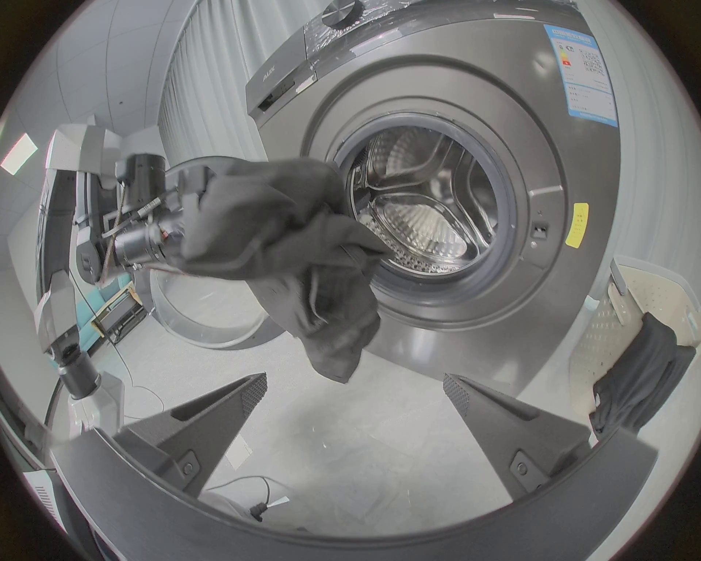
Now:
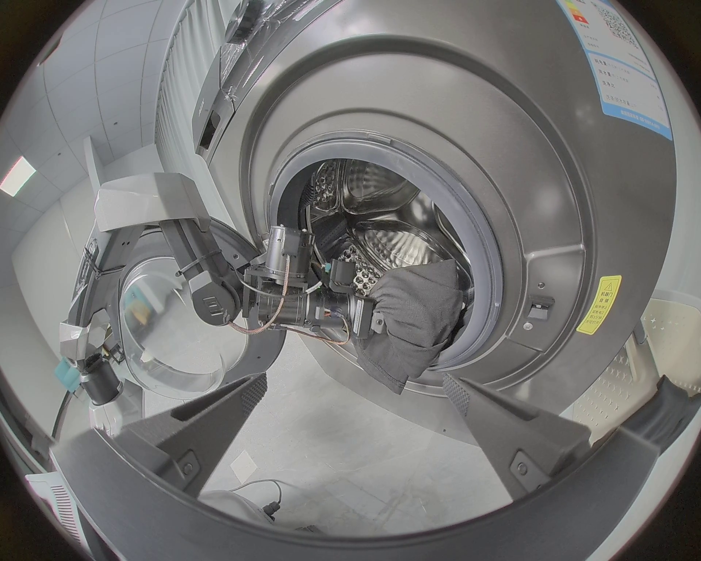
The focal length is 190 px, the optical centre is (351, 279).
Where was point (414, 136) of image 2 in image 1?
[465, 119]
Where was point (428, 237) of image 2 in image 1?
[443, 210]
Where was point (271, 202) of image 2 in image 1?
[336, 157]
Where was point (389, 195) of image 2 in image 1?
[412, 172]
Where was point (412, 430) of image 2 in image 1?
[427, 385]
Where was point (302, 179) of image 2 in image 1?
[364, 143]
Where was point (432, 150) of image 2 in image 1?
[475, 127]
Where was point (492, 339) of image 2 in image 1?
[510, 258]
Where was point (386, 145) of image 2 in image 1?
[447, 121]
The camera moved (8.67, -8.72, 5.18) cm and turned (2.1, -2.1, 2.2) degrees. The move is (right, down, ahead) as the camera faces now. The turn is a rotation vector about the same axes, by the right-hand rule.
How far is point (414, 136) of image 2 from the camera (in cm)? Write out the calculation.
Same point in image 1: (465, 119)
Lens distortion: too large to triangulate
Estimated depth ≈ 10.6 cm
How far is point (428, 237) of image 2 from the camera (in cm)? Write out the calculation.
Same point in image 1: (443, 210)
Lens distortion: too large to triangulate
Estimated depth ≈ 44.0 cm
